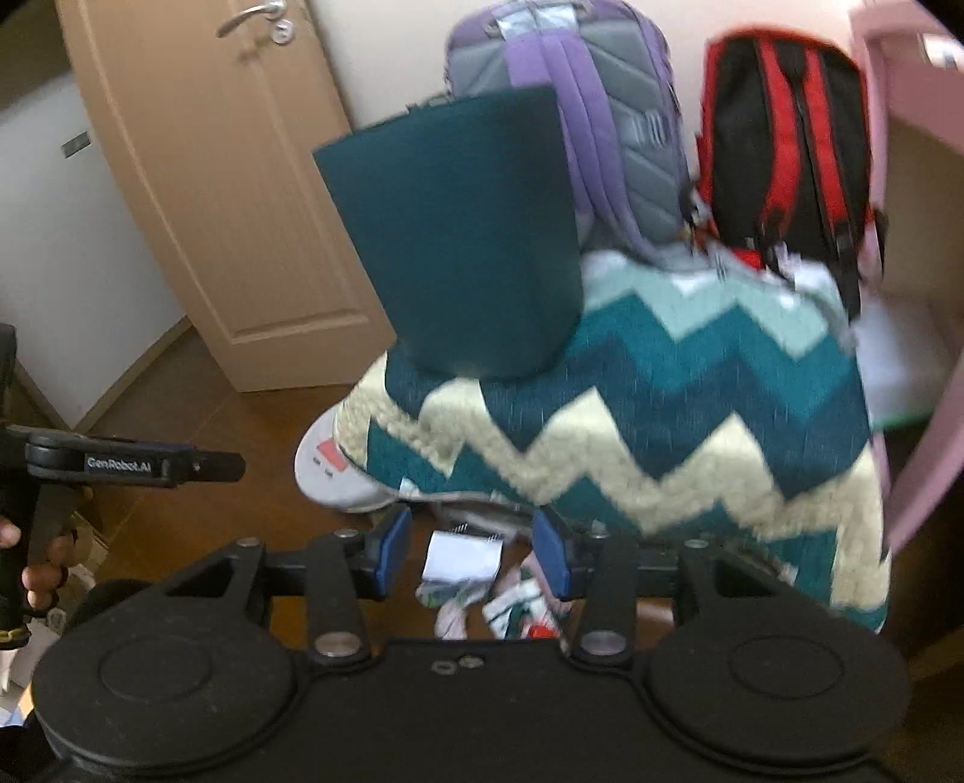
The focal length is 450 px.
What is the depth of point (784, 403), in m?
0.370
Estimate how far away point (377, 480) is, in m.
0.672
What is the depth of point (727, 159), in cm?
49.2
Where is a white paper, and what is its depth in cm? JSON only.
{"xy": [456, 558], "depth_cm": 74.9}
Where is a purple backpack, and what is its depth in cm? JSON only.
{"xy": [604, 58], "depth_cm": 41.8}
